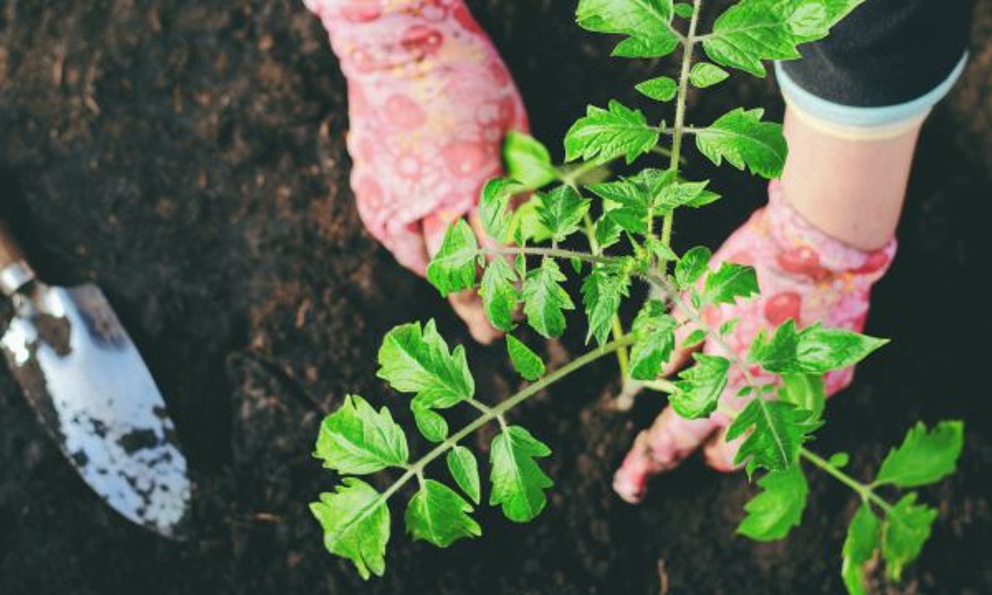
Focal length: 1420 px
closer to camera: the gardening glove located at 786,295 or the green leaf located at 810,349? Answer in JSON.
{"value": "green leaf"}
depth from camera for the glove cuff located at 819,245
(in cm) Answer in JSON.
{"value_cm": 79.8}
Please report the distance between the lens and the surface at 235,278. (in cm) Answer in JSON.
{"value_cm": 94.5}
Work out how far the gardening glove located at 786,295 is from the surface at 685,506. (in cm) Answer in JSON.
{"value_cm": 17.0}
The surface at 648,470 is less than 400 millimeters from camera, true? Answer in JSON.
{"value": false}
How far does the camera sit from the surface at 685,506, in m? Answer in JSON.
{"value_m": 0.902}
